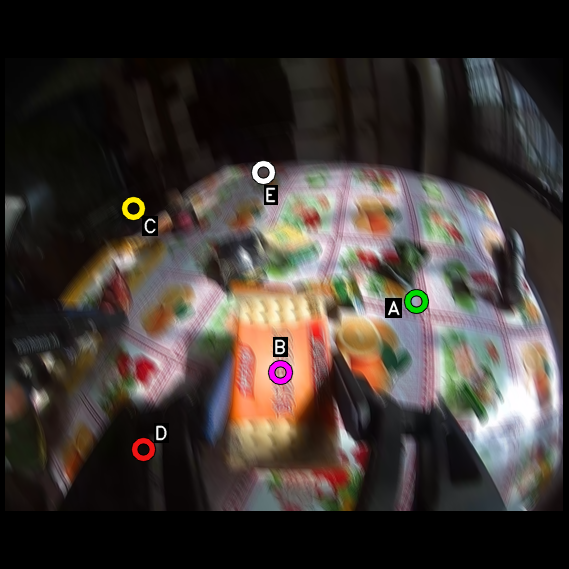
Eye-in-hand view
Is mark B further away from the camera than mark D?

Yes.

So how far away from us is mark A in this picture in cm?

21.1 cm.

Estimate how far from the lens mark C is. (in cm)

143.9 cm.

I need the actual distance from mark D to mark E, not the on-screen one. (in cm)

59.8 cm.

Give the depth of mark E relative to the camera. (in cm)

50.2 cm.

